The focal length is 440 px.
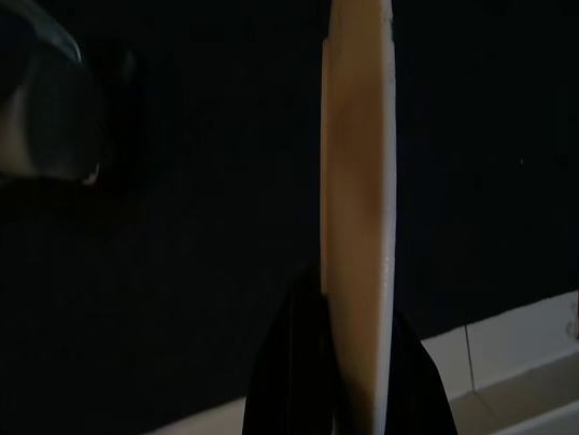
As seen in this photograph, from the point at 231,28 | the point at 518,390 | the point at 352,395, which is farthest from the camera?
the point at 518,390

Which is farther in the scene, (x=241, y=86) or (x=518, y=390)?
(x=518, y=390)

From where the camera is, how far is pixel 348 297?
2.99 inches

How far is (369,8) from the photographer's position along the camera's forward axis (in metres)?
0.070

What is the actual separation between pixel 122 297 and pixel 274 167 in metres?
0.286

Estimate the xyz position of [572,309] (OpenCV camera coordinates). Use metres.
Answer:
(0.502, 0.163, 0.769)

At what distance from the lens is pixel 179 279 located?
0.625m

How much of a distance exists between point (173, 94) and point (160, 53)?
51mm

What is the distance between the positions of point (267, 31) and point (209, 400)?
556mm

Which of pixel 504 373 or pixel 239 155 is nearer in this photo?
pixel 239 155

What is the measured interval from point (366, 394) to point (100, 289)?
0.617m

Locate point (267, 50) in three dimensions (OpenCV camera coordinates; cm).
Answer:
(-2.9, -21.7, 55.4)

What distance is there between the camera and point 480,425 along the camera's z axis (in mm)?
740

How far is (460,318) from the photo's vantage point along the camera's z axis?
2.384 feet

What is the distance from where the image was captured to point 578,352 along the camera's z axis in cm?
80.1

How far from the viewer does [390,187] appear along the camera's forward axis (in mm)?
63

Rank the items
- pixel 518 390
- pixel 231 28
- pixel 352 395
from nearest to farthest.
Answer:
pixel 352 395 < pixel 231 28 < pixel 518 390

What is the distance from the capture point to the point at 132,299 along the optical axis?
0.626 m

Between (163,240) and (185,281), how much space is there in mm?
69

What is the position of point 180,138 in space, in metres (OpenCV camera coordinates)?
(-0.144, -0.104, 0.568)

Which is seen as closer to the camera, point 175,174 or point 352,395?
point 352,395

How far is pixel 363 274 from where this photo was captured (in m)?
0.069

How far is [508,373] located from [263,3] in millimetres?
743
